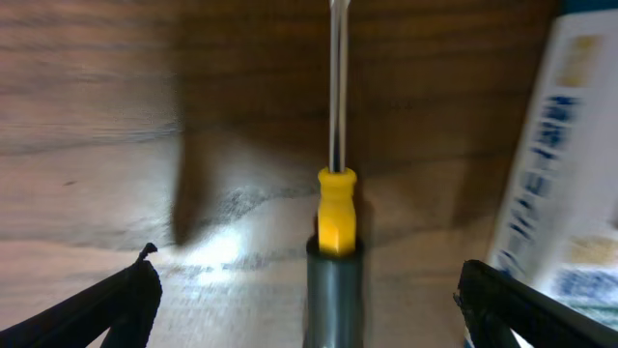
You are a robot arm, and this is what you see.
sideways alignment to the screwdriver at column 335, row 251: right by 1 cm
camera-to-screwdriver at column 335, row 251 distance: 9 cm
